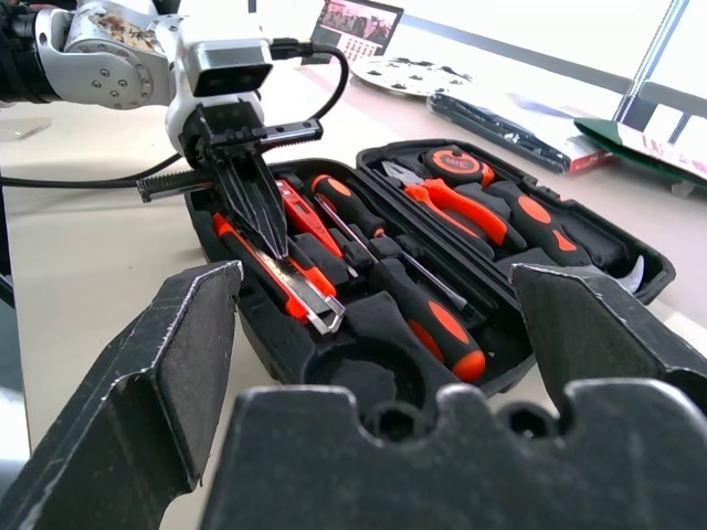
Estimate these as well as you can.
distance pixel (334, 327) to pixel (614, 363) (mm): 174
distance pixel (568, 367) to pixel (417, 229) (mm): 232
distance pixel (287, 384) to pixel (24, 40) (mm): 277
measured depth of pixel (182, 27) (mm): 221
